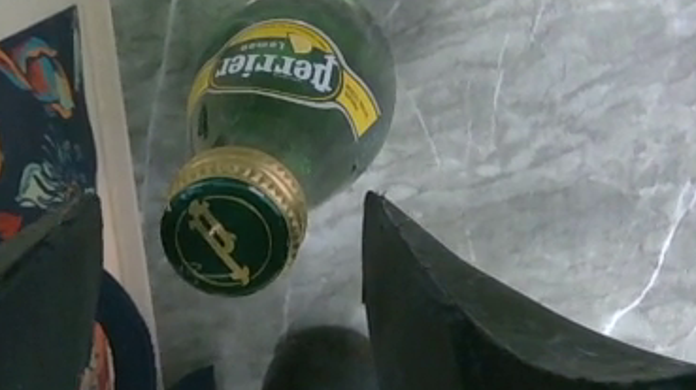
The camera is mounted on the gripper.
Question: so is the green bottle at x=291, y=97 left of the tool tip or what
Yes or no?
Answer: no

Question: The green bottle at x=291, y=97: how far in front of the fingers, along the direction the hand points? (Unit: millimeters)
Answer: around 42 millimeters

